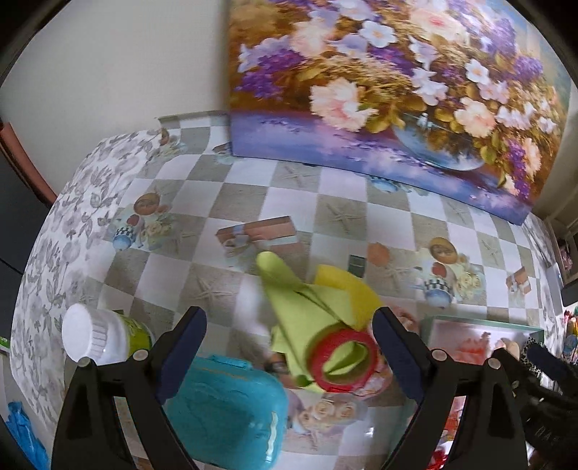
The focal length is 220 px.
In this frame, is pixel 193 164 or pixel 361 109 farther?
pixel 193 164

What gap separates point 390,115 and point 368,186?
109 millimetres

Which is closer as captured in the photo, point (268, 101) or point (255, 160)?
point (268, 101)

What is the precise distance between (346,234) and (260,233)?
10.4 cm

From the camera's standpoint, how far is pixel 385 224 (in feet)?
0.87

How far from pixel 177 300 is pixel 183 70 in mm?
397

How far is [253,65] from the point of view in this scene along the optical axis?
0.21 metres

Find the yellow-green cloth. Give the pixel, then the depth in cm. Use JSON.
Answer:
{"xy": [310, 307], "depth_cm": 16.7}

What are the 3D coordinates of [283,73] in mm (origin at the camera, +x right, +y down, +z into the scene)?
(-5, -223, 218)

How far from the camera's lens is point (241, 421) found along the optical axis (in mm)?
103

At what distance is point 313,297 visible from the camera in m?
0.16

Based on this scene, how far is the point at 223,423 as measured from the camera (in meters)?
0.10

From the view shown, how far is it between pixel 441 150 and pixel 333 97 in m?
0.17

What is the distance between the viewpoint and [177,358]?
7.5 cm

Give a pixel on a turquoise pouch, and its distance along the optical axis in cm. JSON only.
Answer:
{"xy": [227, 412], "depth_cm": 10.5}

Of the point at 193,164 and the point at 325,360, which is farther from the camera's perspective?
the point at 193,164

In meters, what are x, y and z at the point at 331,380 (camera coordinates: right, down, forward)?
(0.034, 0.105, 0.152)

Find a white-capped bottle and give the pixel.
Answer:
(97, 338)

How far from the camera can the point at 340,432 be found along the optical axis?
0.16 meters

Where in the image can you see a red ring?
(343, 357)

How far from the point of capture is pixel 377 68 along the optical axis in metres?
0.19
